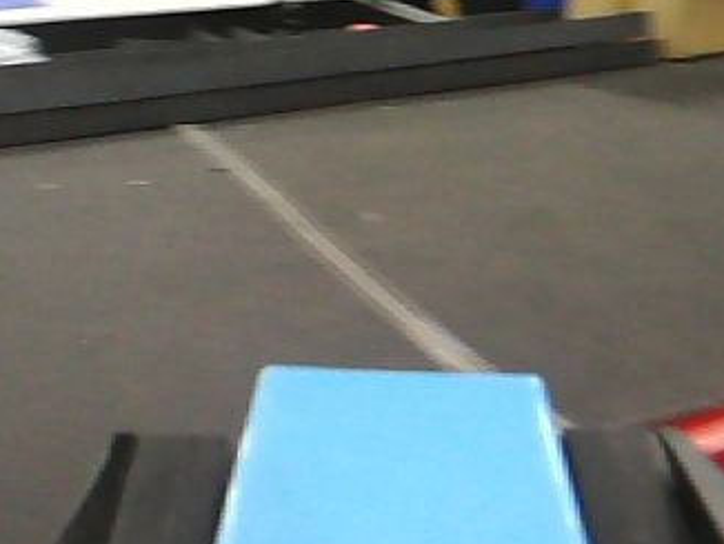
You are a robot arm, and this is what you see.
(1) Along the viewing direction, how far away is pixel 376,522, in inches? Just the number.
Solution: 3.5
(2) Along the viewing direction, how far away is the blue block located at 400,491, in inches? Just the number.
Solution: 3.7
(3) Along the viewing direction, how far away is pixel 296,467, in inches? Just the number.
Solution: 3.8
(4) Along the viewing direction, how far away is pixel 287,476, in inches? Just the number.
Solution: 3.8
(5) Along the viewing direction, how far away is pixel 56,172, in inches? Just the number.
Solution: 48.6
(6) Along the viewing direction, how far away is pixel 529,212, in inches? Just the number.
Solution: 41.9
